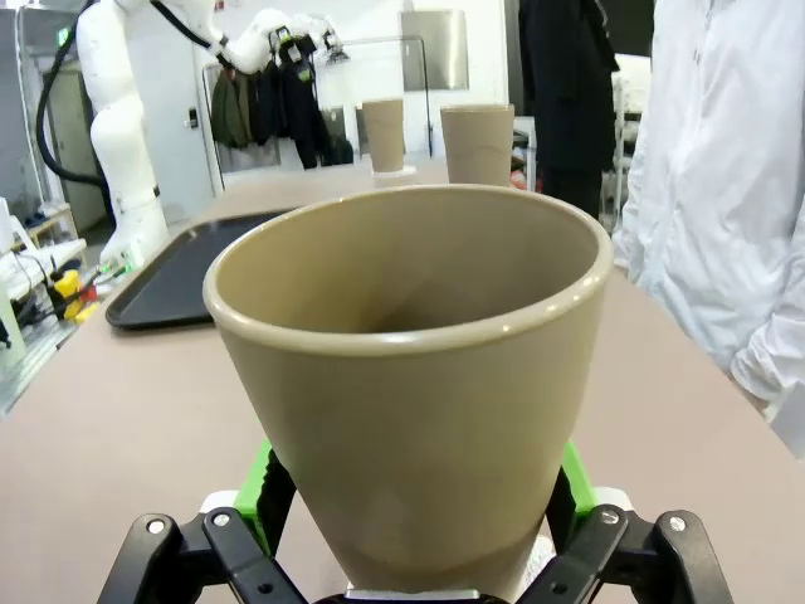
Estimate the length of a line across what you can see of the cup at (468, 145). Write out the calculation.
Real size ≈ 7.4 cm
Edges: (445, 145), (511, 145)
Apparent size = 511 - 445 = 66 px
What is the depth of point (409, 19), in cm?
347.0
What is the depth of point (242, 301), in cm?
9.4
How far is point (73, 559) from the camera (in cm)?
17.7
